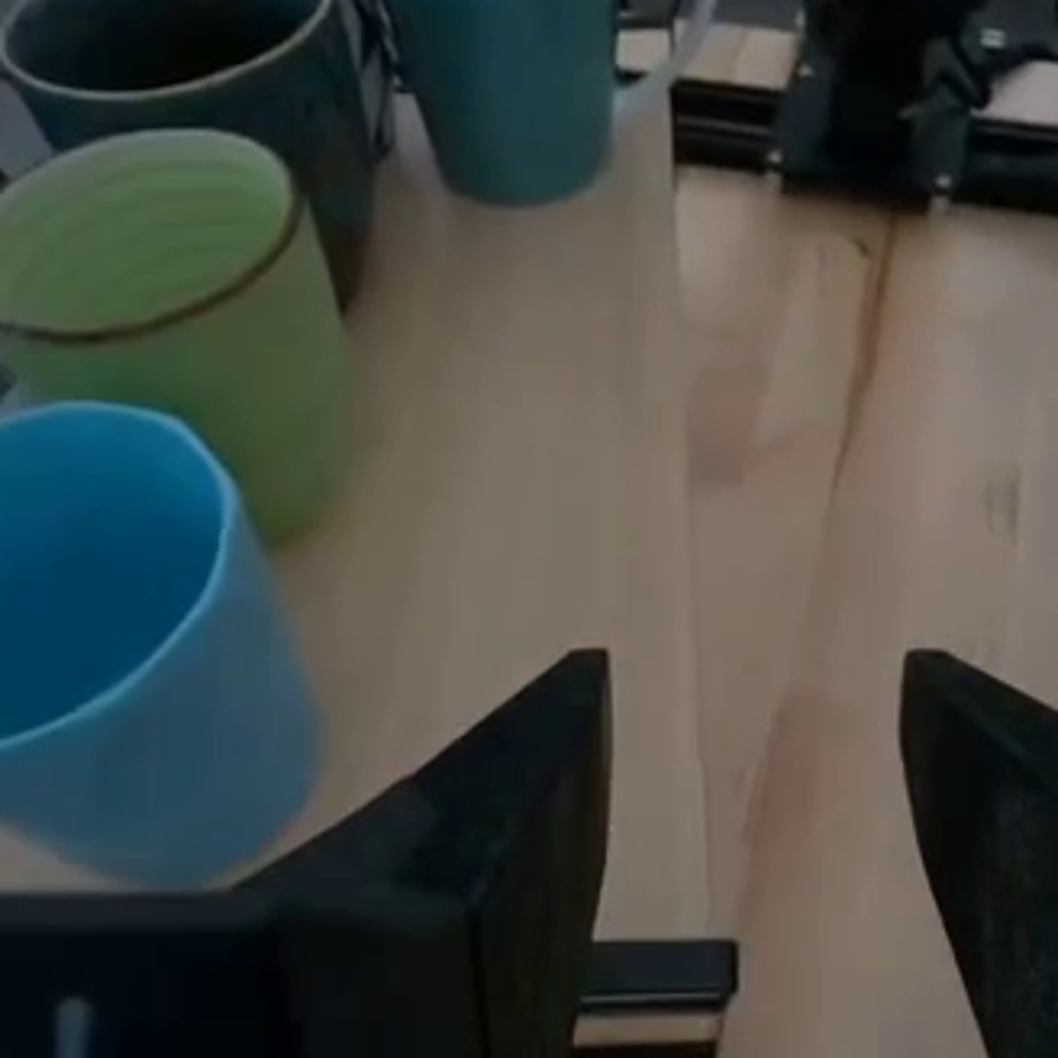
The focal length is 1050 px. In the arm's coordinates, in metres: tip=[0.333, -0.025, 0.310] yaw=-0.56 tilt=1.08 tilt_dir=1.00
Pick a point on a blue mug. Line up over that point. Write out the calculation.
Blue mug: pixel (37, 640)
Going straight down, the gripper lands: below the image
Offset right in the image ≈ -0.169 m
Offset up in the image ≈ 0.093 m
Image right, in the arm's axes = (cos(yaw), sin(yaw)) = (cos(-0.56), sin(-0.56)) = (0.847, -0.531)
Image up, in the arm's axes = (-sin(yaw), cos(yaw)) = (0.531, 0.847)
Move = offset right × image right + offset up × image up = -0.169 × (0.847, -0.531) + 0.093 × (0.531, 0.847) = (-0.094, 0.169) m
Goal = tip + move = (0.333, -0.025) + (-0.094, 0.169) = (0.239, 0.144) m
Length of the move = √((-0.094)² + 0.169²) = 0.193 m
Lined up to begin with (within 0.02 m)? 0.193 ≥ 0.02, so no
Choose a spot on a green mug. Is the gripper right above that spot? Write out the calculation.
Green mug: pixel (130, 272)
Going straight down, the gripper lands: below the image
Offset right in the image ≈ -0.157 m
Offset up in the image ≈ 0.179 m
Image right, in the arm's axes = (cos(yaw), sin(yaw)) = (cos(-0.56), sin(-0.56)) = (0.847, -0.531)
Image up, in the arm's axes = (-sin(yaw), cos(yaw)) = (0.531, 0.847)
Move = offset right × image right + offset up × image up = -0.157 × (0.847, -0.531) + 0.179 × (0.531, 0.847) = (-0.038, 0.235) m
Goal = tip + move = (0.333, -0.025) + (-0.038, 0.235) = (0.295, 0.210) m
Length of the move = √((-0.038)² + 0.235²) = 0.238 m
Lined up (within 0.02 m)? 0.238 ≥ 0.02, so no
